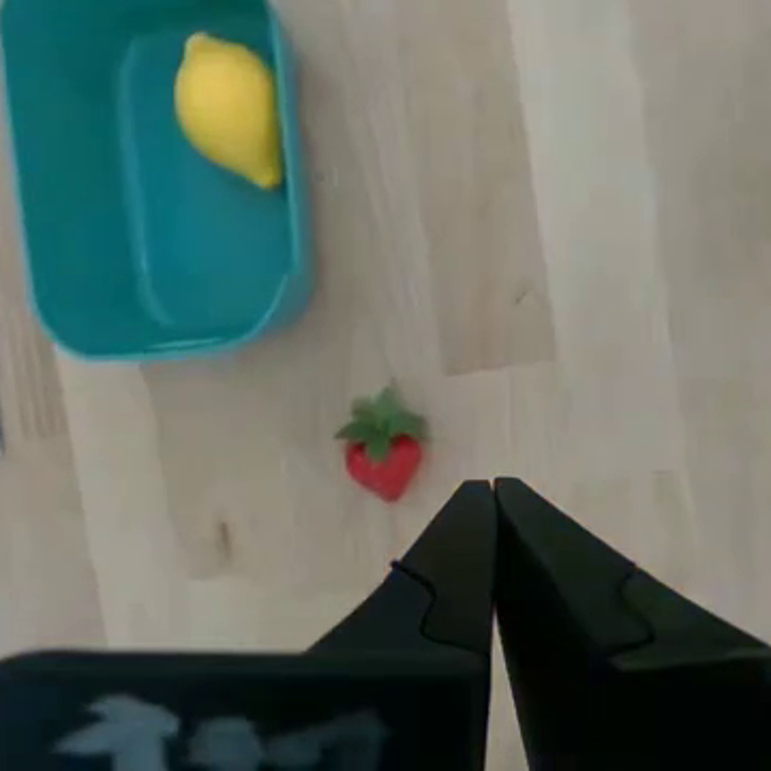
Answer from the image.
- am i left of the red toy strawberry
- no
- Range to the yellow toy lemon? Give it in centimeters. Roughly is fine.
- 26 cm
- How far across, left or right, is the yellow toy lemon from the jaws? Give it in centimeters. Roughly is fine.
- 8 cm to the left
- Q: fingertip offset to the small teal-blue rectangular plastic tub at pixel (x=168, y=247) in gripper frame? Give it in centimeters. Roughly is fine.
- 13 cm to the left, then 1 cm up, then 22 cm forward
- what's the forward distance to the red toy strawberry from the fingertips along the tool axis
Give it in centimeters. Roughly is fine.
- 16 cm
